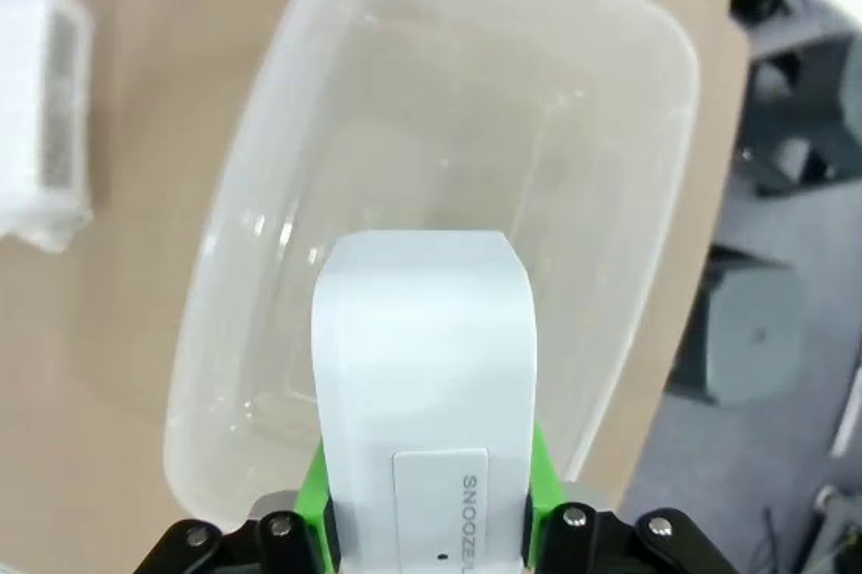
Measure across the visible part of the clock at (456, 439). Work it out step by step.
Real size ≈ 4.7 cm
Edge pixels: (322, 439), (532, 439)
Size in the image = 532 - 322 = 210 px
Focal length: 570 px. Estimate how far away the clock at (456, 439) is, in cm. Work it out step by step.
Depth = focal length × real size / size in the image = 570 × 4.7 / 210 = 12.8 cm
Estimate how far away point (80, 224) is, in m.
0.326
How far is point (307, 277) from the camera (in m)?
0.353
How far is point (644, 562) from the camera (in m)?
0.103
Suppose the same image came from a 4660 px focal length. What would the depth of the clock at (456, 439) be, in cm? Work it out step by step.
Depth = focal length × real size / size in the image = 4660 × 4.7 / 210 = 104.3 cm
